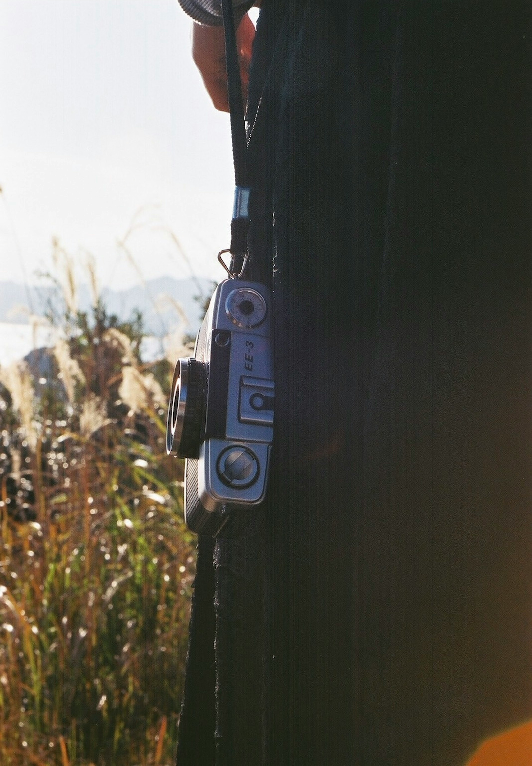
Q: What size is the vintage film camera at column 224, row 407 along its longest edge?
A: 11 cm
